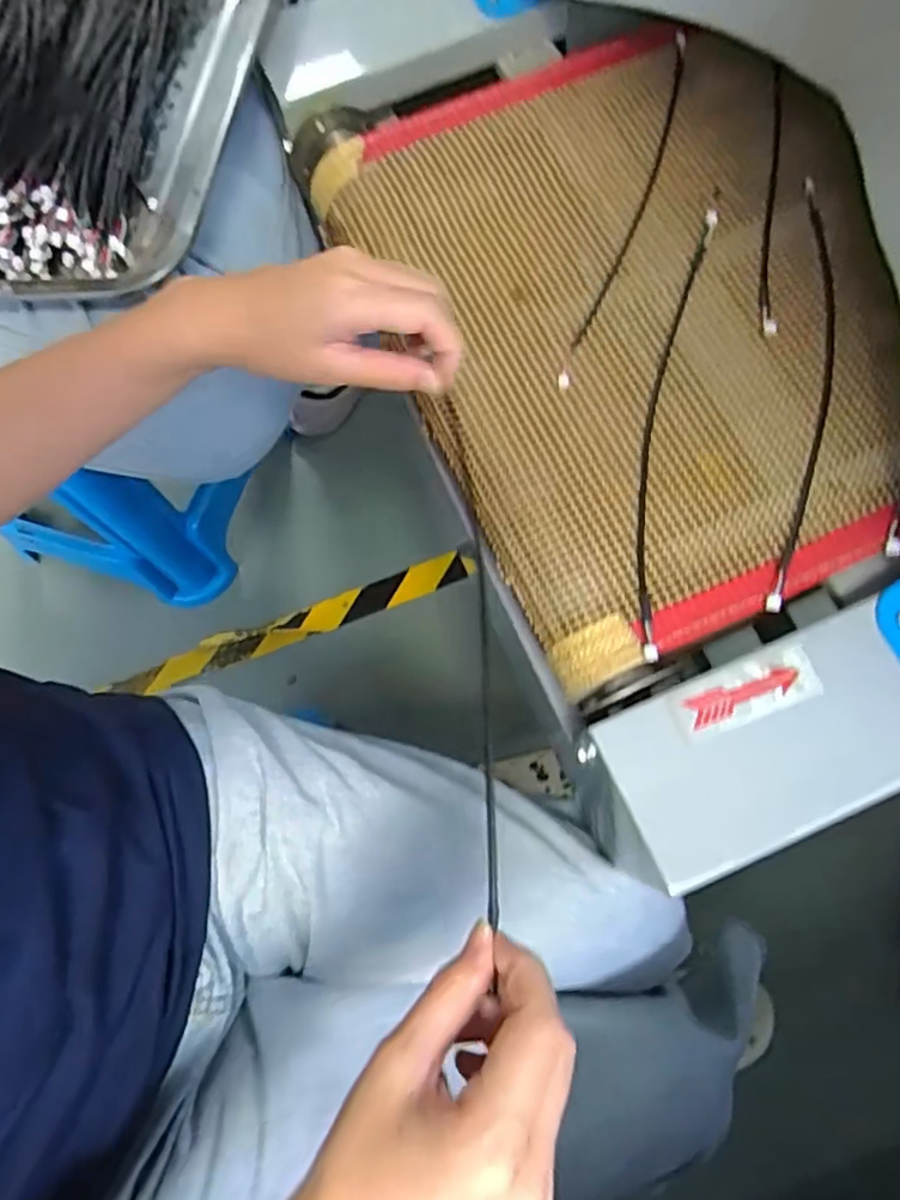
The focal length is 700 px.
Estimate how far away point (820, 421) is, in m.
0.391
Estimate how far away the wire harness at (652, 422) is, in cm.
39.3
